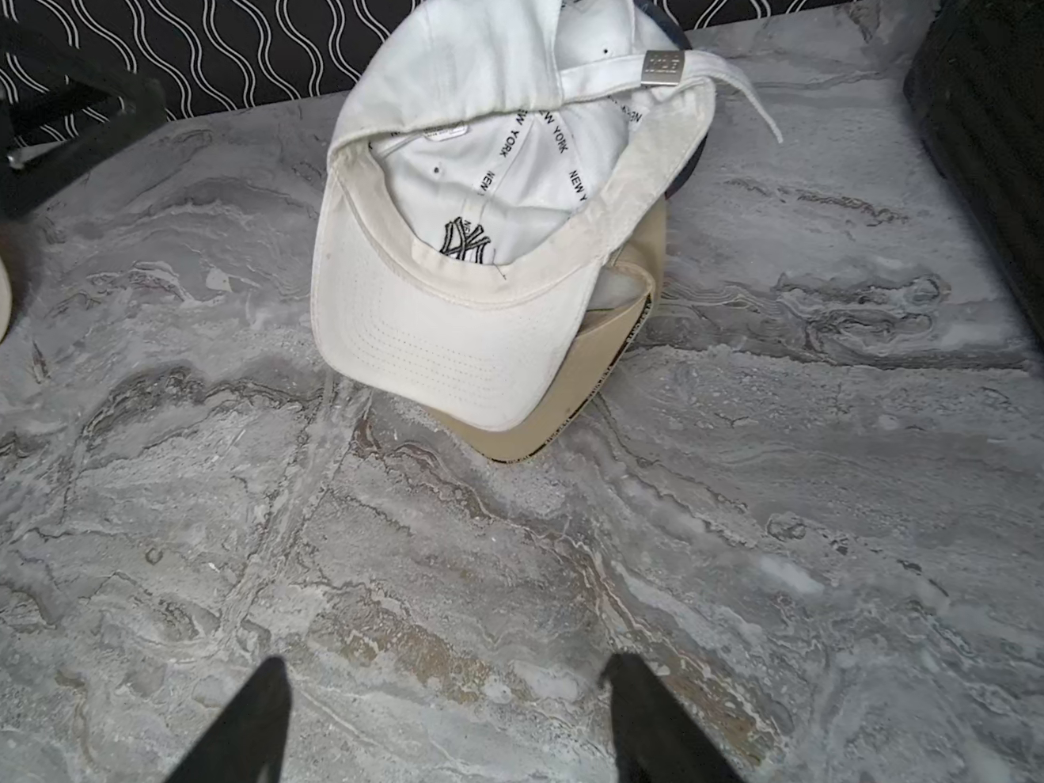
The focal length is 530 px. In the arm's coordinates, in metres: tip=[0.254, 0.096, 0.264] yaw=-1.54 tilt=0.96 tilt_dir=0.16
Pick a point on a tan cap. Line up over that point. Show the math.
Tan cap: at (606, 332)
Going straight down, the gripper lands at: (536, 687)
Error right in the picture ≈ 0.057 m
Error up in the picture ≈ 0.169 m
Picture right, in the arm's axes = (cos(yaw), sin(yaw)) = (cos(-1.54), sin(-1.54)) = (0.031, -1.000)
Picture up, in the arm's axes = (-sin(yaw), cos(yaw)) = (1.000, 0.031)
Move = error right · picture right + error up · picture up = 0.057 · (0.031, -1.000) + 0.169 · (1.000, 0.031) = (0.171, -0.052) m
Target = tip + move = (0.254, 0.096) + (0.171, -0.052) = (0.425, 0.044) m
Length of the move = √(0.171² + (-0.052)²) = 0.179 m
Already lined up (within 0.02 m)? 0.179 ≥ 0.02, so no
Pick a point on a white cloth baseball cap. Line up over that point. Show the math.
White cloth baseball cap: at (527, 112)
Going straight down, the gripper lands at: (536, 687)
Error right in the picture ≈ 0.022 m
Error up in the picture ≈ 0.273 m
Picture right, in the arm's axes = (cos(yaw), sin(yaw)) = (cos(-1.54), sin(-1.54)) = (0.031, -1.000)
Picture up, in the arm's axes = (-sin(yaw), cos(yaw)) = (1.000, 0.031)
Move = error right · picture right + error up · picture up = 0.022 · (0.031, -1.000) + 0.273 · (1.000, 0.031) = (0.274, -0.014) m
Target = tip + move = (0.254, 0.096) + (0.274, -0.014) = (0.528, 0.082) m
Length of the move = √(0.274² + (-0.014)²) = 0.274 m
Already lined up (within 0.02 m)? 0.274 ≥ 0.02, so no
